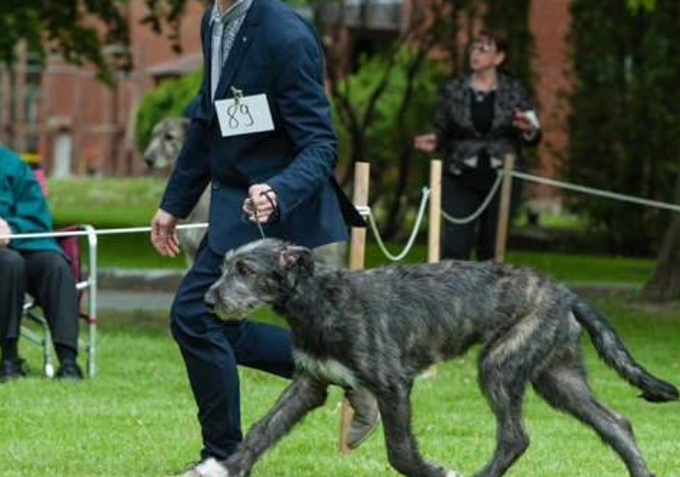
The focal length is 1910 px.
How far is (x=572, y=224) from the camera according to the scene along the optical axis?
25.0m

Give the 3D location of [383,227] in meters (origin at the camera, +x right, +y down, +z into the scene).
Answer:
(0.56, -0.14, 24.81)

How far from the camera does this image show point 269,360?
7.72 m

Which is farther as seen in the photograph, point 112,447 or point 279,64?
point 112,447

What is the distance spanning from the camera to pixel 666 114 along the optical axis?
2292 cm

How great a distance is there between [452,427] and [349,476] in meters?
1.68

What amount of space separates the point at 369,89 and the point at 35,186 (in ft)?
53.3

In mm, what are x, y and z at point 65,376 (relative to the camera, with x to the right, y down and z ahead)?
(-1582, 793, 11057)

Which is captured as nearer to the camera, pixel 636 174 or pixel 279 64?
pixel 279 64

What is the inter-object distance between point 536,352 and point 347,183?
18610mm

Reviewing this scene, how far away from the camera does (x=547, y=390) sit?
7457mm

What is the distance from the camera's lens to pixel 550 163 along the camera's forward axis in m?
25.6

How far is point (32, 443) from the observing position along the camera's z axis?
8.57 meters

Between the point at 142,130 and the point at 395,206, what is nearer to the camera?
the point at 395,206

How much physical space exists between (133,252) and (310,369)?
51.3 ft

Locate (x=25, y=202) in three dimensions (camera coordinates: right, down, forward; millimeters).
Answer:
(-1856, -215, 11314)

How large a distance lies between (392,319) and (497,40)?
6.97 m

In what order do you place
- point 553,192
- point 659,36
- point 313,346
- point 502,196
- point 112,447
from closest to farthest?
1. point 313,346
2. point 112,447
3. point 502,196
4. point 659,36
5. point 553,192

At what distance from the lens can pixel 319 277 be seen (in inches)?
279

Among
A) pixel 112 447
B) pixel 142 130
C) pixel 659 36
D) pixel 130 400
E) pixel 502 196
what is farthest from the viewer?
pixel 142 130

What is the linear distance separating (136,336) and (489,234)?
271cm

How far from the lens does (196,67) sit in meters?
45.1

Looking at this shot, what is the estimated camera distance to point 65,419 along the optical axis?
30.9ft
